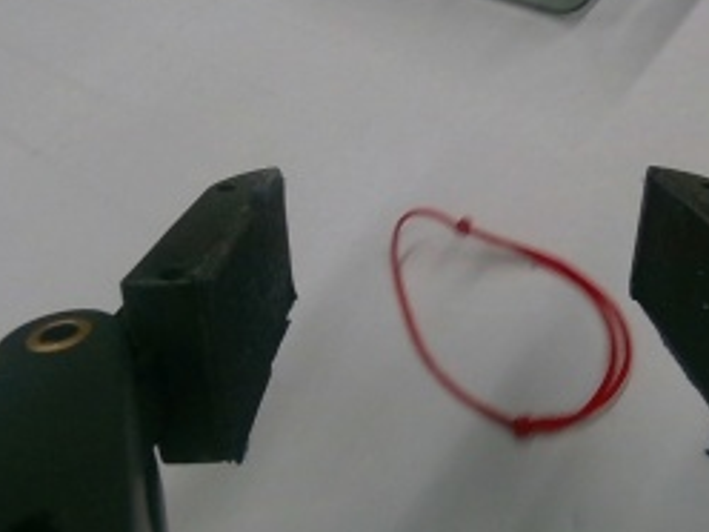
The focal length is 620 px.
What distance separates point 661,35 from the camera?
0.595 feet

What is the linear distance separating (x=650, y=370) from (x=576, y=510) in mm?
35

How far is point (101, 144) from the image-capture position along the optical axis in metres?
0.22

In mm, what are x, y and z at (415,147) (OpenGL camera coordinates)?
(19, 36, -185)

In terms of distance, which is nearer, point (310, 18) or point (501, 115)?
point (501, 115)

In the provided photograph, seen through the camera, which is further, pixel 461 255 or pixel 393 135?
pixel 393 135

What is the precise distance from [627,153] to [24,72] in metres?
0.23

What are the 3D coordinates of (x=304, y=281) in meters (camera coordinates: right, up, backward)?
(-0.013, -0.004, -0.171)

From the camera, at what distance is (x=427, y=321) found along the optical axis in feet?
0.50

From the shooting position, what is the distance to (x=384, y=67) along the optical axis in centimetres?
20.7

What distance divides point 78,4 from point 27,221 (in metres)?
0.12

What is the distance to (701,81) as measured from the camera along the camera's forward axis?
0.552ft

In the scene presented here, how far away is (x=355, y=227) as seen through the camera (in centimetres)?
17.5

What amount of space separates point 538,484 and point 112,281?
131 mm

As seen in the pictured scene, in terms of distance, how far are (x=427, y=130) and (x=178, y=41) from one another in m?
0.12

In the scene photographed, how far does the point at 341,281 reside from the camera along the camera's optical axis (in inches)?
6.58

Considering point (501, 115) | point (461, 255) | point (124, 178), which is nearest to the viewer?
point (461, 255)

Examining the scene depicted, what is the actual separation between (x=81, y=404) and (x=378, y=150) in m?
0.14

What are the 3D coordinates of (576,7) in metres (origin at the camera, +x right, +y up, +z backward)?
(0.073, 0.086, -0.195)

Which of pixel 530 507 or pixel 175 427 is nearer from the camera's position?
pixel 175 427

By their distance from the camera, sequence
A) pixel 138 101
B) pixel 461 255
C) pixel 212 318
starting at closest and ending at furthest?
1. pixel 212 318
2. pixel 461 255
3. pixel 138 101

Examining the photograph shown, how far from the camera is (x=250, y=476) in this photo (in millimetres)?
146

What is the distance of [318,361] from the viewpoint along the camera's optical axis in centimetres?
15.7
